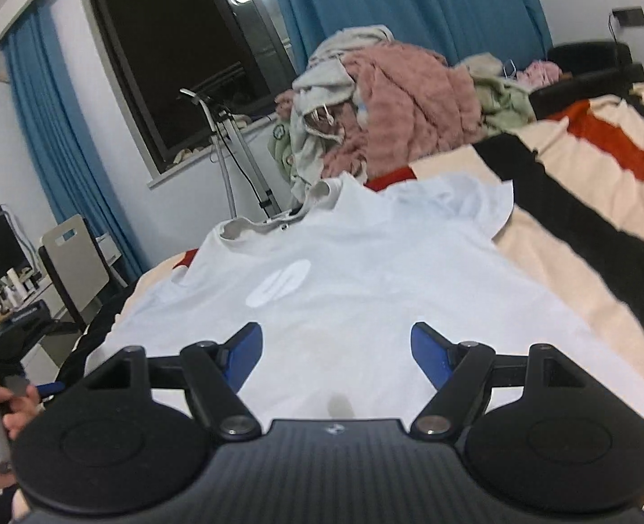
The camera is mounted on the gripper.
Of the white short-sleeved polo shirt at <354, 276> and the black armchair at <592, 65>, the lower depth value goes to the white short-sleeved polo shirt.
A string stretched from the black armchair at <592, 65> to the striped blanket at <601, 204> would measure 1.392 meters.
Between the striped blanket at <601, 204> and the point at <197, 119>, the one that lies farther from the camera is the point at <197, 119>.
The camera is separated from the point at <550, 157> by 0.422 meters.
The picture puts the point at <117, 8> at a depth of 1.287 meters.
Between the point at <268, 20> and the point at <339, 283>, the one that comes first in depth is the point at <339, 283>.
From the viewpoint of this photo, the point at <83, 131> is 1.477 meters away.
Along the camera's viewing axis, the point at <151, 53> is 1.462 meters out.
